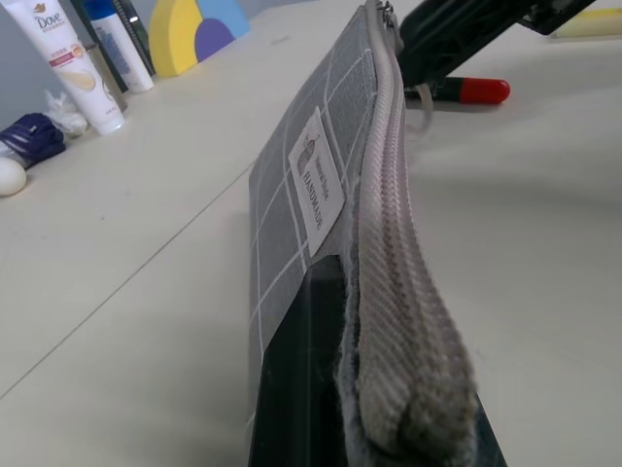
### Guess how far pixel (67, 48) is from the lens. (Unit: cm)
Roughly 42.8 cm.

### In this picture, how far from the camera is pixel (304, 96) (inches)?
Roughly 6.5 in.

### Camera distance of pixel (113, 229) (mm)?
Roughly 292 mm.

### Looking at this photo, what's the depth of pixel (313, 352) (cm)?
Roughly 6.3 cm.

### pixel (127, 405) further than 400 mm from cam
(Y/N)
N.

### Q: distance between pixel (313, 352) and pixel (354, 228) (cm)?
Roughly 2.6 cm.

